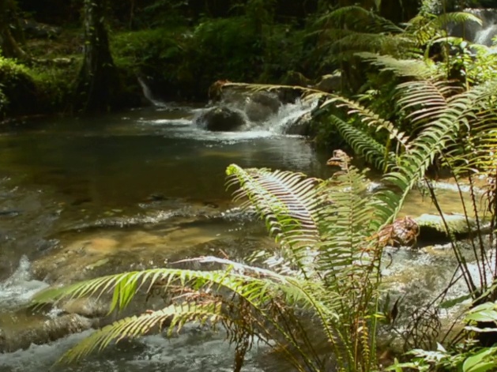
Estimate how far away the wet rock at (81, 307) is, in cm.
518.0
